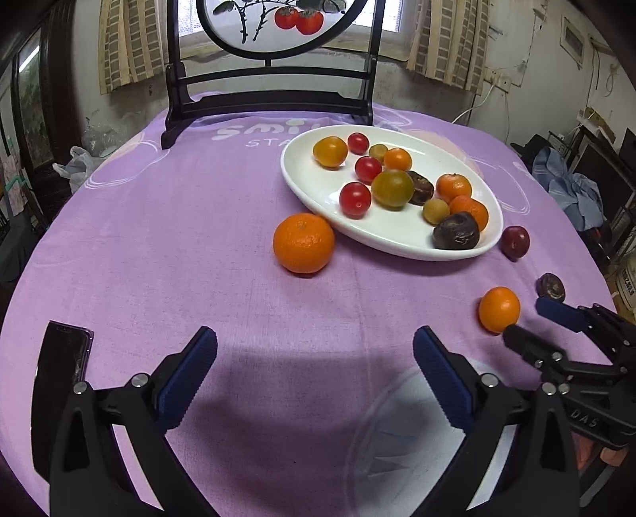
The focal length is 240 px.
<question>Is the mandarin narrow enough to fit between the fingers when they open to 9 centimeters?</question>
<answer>yes</answer>
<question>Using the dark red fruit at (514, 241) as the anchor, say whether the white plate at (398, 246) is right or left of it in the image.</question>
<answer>left</answer>
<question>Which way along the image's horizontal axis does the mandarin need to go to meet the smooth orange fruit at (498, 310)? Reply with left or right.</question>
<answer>right</answer>
